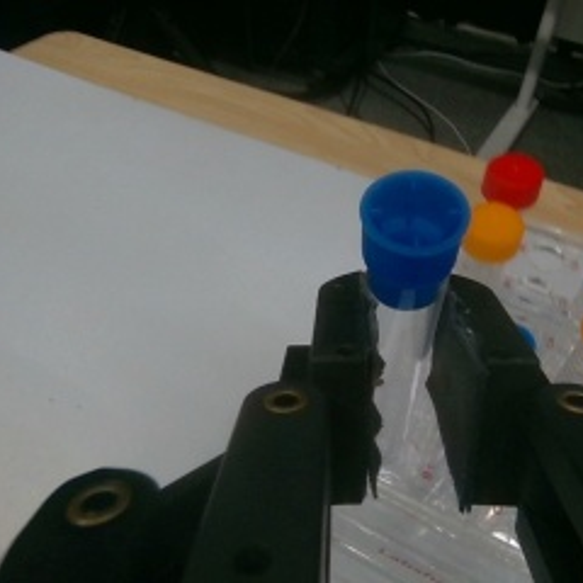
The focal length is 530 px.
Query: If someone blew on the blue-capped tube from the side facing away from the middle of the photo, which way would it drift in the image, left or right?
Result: left
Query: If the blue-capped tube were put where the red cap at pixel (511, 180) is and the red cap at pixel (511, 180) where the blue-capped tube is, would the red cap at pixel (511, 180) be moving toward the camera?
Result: yes
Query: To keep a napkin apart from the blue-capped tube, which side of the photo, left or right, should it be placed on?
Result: left
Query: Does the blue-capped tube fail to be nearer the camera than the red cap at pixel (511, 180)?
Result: no
